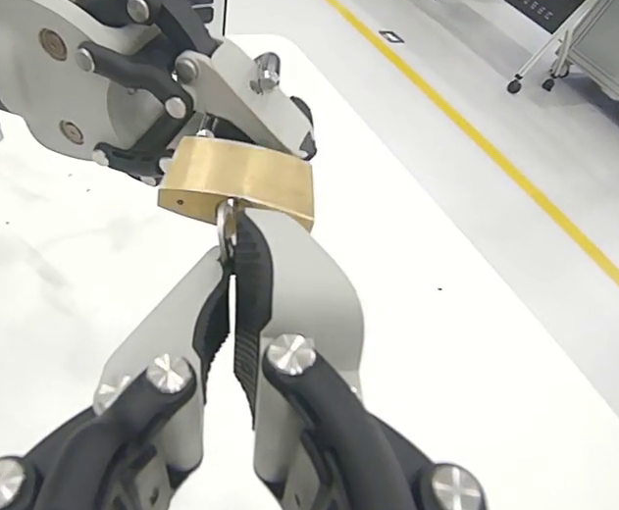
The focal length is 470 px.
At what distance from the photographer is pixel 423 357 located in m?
0.400

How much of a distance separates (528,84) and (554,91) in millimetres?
169

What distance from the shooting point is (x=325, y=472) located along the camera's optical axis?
8.0 centimetres

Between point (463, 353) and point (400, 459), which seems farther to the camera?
point (463, 353)

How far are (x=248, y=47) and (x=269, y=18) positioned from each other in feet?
6.410

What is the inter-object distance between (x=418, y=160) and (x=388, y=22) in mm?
1211

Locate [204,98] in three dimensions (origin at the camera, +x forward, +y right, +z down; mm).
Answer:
(153, -34, -54)

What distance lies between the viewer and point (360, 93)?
6.986 feet

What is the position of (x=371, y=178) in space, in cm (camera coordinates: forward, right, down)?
(51.4, 6.7, -8.3)

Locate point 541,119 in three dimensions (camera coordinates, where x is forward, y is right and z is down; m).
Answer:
(2.558, 1.162, -0.693)

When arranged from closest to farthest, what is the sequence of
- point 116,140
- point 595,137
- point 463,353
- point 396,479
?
point 396,479
point 116,140
point 463,353
point 595,137

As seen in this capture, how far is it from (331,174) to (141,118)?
13.35 inches

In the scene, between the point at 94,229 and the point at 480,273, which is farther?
the point at 480,273

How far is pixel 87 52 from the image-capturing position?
5.49 inches

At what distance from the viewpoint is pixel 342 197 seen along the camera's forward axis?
1.583 ft

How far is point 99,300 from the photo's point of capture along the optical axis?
320 millimetres

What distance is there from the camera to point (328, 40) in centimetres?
235.0

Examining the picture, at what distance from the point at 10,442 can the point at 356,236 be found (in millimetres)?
330

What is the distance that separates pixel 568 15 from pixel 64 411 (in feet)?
9.899

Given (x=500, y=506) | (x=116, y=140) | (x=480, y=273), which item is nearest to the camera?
(x=116, y=140)

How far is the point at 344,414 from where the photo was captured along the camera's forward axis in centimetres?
8.2

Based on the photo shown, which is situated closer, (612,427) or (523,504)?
(523,504)

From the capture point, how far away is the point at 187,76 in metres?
0.148
